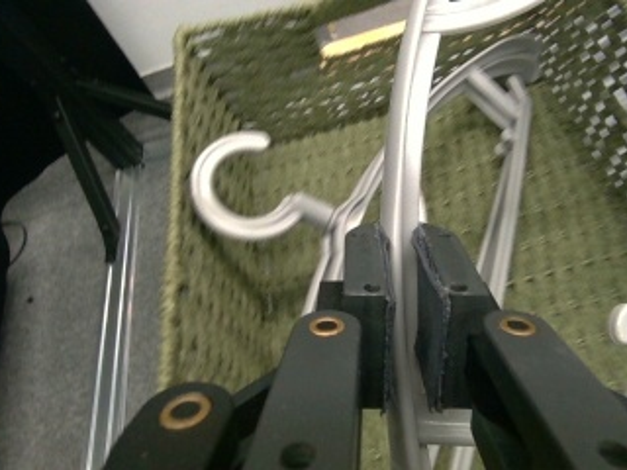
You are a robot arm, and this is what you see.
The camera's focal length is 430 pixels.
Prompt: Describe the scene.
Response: A black two-fingered gripper is closed around a light grey plastic hanger above a green woven basket. Another hanger with a curved hook lies in the basket. To the left is a grey floor with a metallic strip and some black legs or supports.

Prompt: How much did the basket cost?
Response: The photo doesn't show the basket's price, so I can't tell.

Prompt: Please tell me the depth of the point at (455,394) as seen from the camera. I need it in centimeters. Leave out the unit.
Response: 8

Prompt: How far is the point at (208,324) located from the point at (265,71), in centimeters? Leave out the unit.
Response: 20

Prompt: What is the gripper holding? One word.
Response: Hanger

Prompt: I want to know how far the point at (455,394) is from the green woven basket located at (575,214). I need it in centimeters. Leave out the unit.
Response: 25

